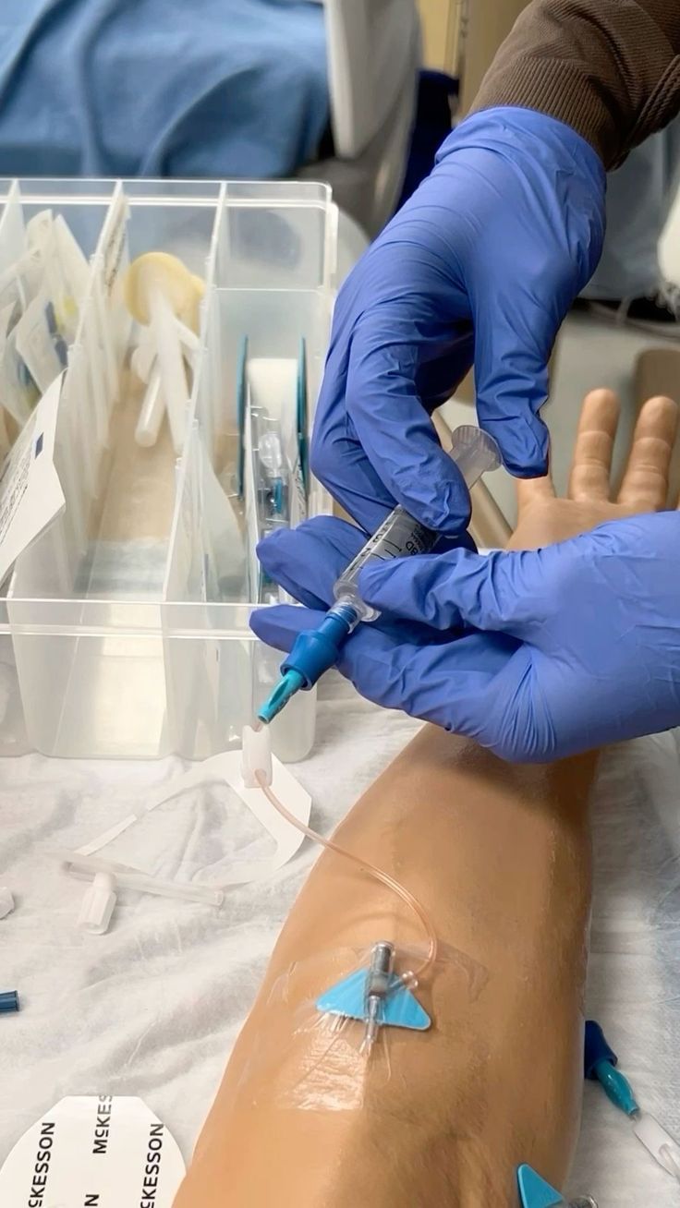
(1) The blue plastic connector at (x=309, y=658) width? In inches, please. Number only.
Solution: 0.5
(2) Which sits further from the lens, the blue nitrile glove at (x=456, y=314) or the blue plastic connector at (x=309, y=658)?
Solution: blue nitrile glove
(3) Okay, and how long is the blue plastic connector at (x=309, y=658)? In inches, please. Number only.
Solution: 1.6
